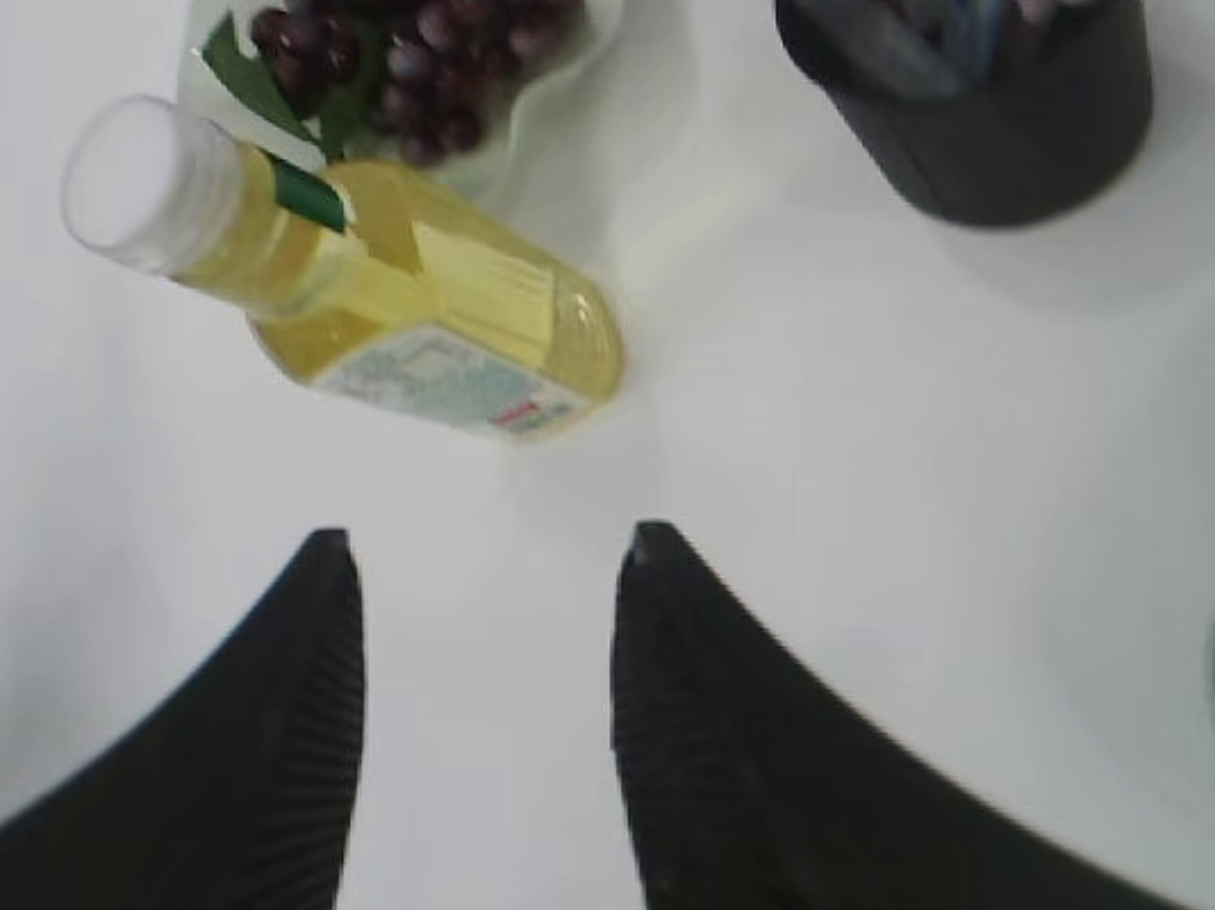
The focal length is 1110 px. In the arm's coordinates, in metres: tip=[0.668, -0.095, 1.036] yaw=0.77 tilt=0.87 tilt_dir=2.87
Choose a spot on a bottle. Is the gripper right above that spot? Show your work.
Bottle: pixel (376, 285)
Where the gripper would land: (909, 616)
Error right in the picture ≈ -0.102 m
Error up in the picture ≈ 0.085 m
Picture right, in the arm's axes = (cos(yaw), sin(yaw)) = (cos(0.77), sin(0.77)) = (0.718, 0.696)
Picture up, in the arm's axes = (-sin(yaw), cos(yaw)) = (-0.696, 0.718)
Move = error right × picture right + error up × picture up = -0.102 × (0.718, 0.696) + 0.085 × (-0.696, 0.718) = (-0.132, -0.010) m
New position = tip + move = (0.668, -0.095) + (-0.132, -0.010) = (0.536, -0.105) m
Length of the move = √((-0.132)² + (-0.010)²) = 0.132 m
Lined up (within 0.02 m)? 0.132 ≥ 0.02, so no
